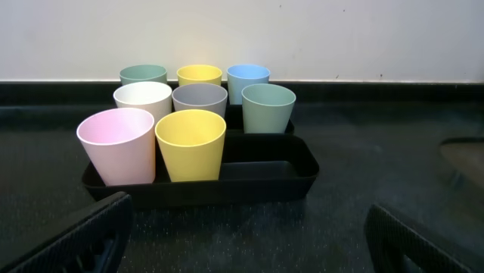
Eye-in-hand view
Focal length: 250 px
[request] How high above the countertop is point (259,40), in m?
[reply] 0.127 m
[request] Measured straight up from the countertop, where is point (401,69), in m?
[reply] 0.075 m
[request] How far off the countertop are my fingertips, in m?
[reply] 0.139 m
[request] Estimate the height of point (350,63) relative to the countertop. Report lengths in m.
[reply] 0.086 m
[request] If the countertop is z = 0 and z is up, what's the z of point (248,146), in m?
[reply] 0.031 m
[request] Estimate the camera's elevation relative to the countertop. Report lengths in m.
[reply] 0.221 m
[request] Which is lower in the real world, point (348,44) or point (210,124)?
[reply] point (210,124)
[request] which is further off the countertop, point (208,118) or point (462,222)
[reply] point (208,118)
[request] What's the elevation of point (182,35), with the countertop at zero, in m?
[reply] 0.135 m
